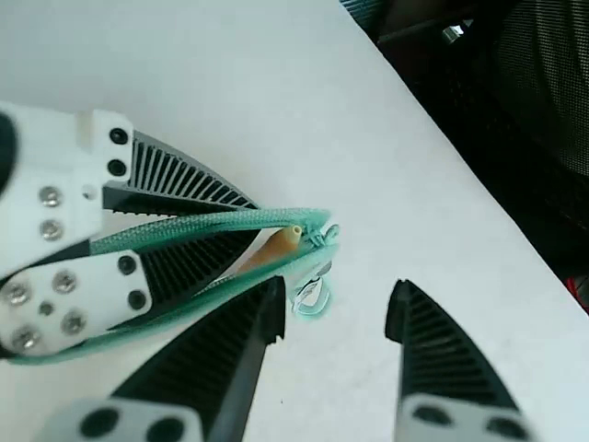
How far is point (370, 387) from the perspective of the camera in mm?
372

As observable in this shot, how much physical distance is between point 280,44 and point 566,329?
43.8 centimetres

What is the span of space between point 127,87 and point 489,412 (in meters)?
0.406

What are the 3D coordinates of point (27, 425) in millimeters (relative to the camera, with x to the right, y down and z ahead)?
(-186, 149, 295)

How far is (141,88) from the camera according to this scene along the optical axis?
40.4 cm

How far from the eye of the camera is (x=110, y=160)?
0.141 metres

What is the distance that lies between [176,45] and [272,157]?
153 mm

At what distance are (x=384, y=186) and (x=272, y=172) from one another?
0.120m

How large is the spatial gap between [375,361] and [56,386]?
25.9 centimetres

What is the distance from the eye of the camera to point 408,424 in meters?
0.079

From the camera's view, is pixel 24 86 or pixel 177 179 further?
pixel 24 86

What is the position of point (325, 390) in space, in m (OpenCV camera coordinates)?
(0.030, 0.149, 0.358)

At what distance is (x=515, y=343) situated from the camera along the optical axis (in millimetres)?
428

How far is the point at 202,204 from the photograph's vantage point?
174mm

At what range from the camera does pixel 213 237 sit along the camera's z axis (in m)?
0.174

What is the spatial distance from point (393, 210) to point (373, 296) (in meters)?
0.095

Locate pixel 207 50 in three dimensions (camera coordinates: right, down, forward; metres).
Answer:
(-0.088, -0.175, 0.443)

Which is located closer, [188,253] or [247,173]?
[188,253]

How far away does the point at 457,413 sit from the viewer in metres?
0.082

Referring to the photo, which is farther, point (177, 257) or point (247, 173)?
point (247, 173)

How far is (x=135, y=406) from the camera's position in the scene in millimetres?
76
